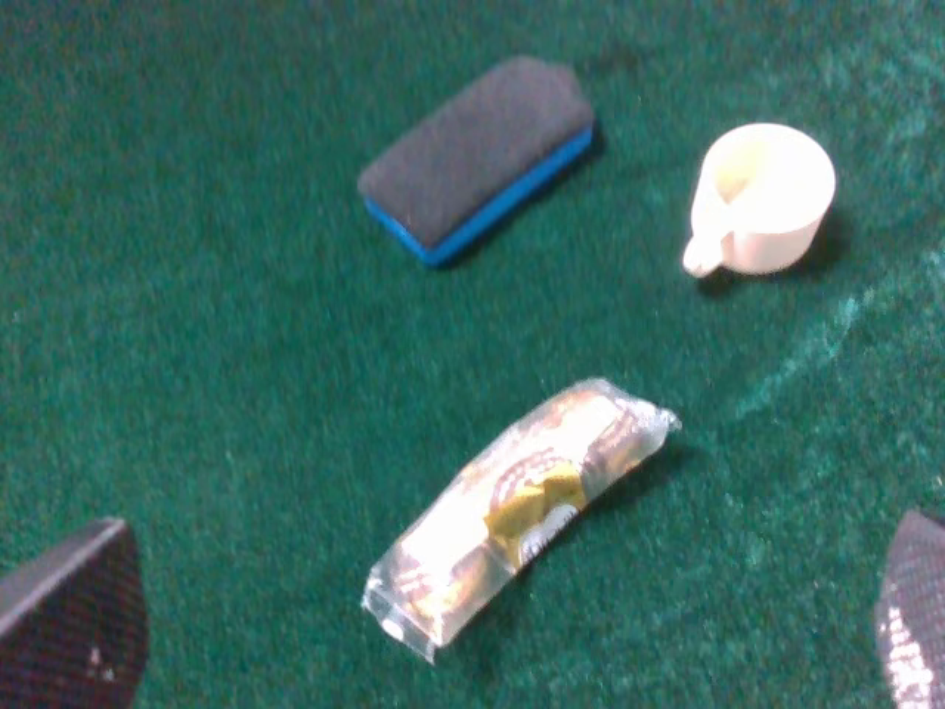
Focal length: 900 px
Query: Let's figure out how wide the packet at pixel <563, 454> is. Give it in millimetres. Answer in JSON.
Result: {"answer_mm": 43}
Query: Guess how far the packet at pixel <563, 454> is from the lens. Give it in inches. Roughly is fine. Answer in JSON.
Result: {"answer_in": 13}
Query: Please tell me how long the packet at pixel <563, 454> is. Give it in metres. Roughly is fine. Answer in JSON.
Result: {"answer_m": 0.13}
